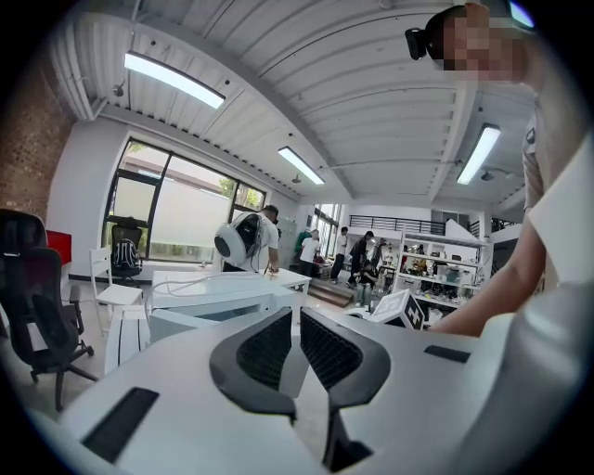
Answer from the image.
* **point (404,311) depth (from camera) (m):** 0.16
* **spatial distance point (404,311) to point (285,299) (m):** 0.40
* **point (312,131) / point (336,297) distance (m):** 3.42
* **measured depth of point (336,297) (m):** 3.20
* **distance camera to point (253,126) (m):** 1.82
* **point (296,112) or point (312,131) farther away:** point (312,131)
